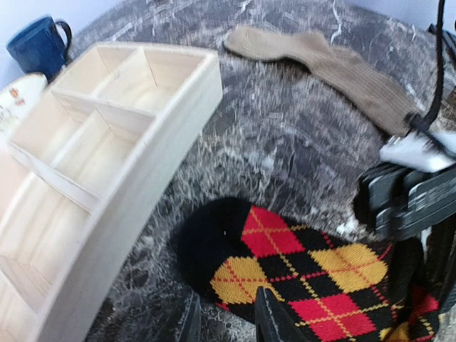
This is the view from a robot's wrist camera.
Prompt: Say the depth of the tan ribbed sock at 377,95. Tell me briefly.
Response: The depth is 21.5 cm.

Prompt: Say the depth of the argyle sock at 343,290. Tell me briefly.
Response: The depth is 13.1 cm.

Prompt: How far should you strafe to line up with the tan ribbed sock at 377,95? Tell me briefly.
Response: 16.3 cm right, approximately.

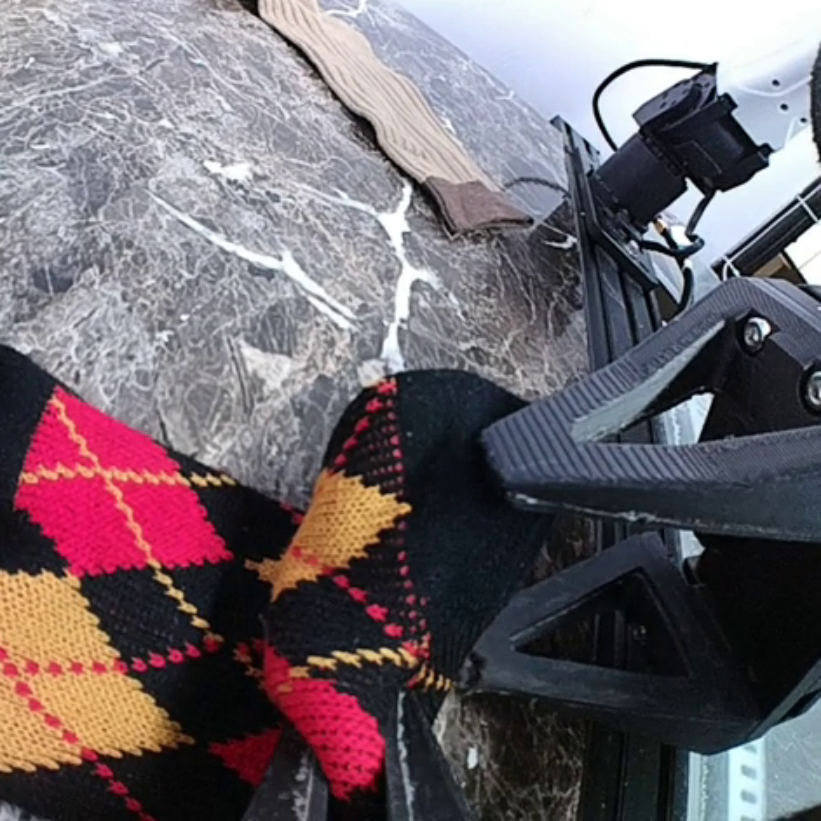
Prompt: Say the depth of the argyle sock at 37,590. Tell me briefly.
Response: The depth is 8.4 cm.

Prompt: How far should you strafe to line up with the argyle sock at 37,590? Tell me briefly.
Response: 5.1 cm left, approximately.

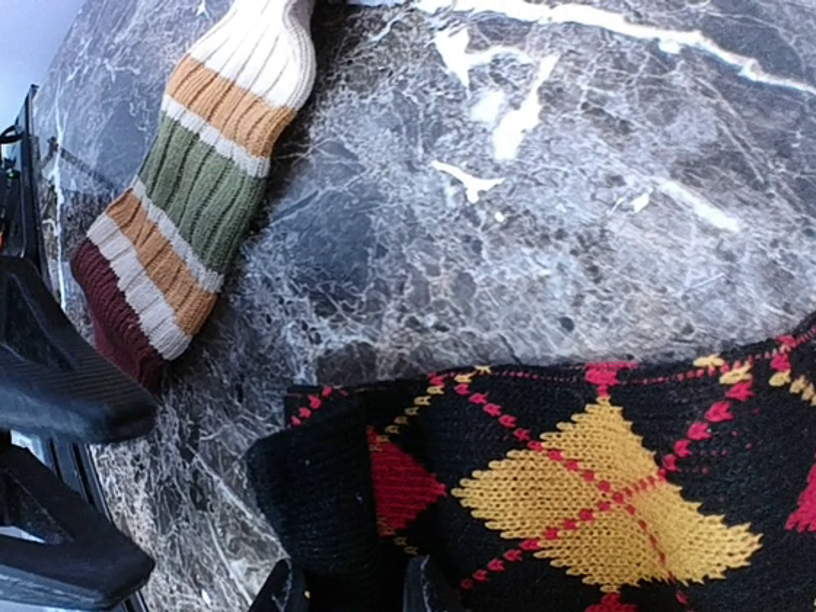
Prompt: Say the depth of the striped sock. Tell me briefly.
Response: The depth is 16.2 cm.

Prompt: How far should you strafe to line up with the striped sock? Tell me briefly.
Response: 7.1 cm left, approximately.

